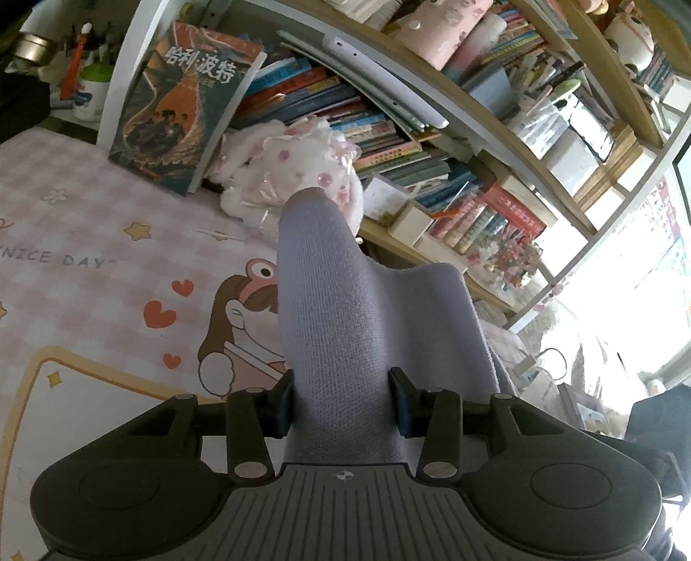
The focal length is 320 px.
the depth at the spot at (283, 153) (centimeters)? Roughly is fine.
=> 37cm
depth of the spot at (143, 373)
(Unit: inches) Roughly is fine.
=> 9in
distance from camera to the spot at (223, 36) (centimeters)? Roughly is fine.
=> 30cm
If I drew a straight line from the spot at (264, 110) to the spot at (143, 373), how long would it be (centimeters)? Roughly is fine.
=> 42cm
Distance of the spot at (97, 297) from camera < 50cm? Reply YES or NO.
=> YES
